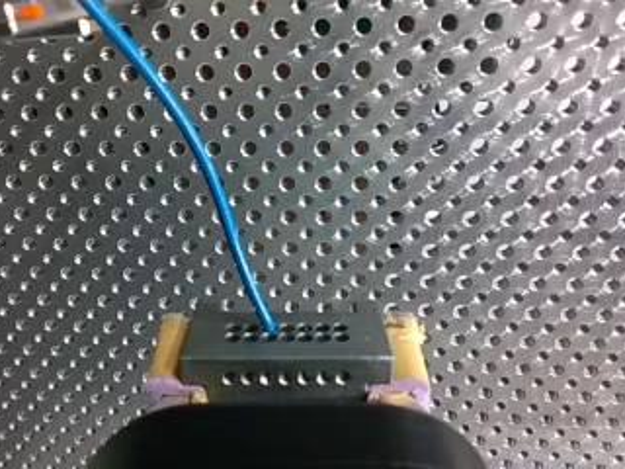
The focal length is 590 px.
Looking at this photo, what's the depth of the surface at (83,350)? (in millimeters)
386 mm
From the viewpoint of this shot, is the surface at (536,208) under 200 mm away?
no
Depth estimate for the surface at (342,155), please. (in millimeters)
316 mm
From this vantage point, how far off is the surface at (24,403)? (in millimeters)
408 mm
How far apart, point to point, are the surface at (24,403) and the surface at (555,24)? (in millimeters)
405 mm
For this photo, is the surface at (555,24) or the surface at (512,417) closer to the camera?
the surface at (555,24)
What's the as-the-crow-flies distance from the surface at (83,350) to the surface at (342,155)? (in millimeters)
220 mm
